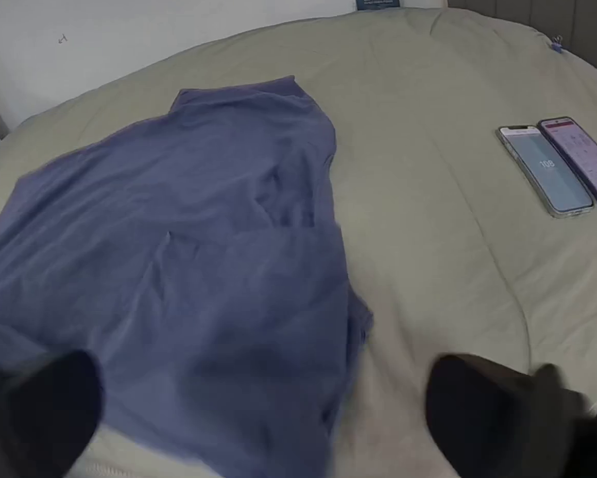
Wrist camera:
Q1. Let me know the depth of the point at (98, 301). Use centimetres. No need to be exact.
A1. About 23 cm

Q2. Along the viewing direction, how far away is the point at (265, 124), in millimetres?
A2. About 341 mm

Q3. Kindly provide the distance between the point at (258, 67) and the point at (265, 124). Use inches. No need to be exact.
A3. About 11 in

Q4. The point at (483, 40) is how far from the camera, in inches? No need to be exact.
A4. About 18 in

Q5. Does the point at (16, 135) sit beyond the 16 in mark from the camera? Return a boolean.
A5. True

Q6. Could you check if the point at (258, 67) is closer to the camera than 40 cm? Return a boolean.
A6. False

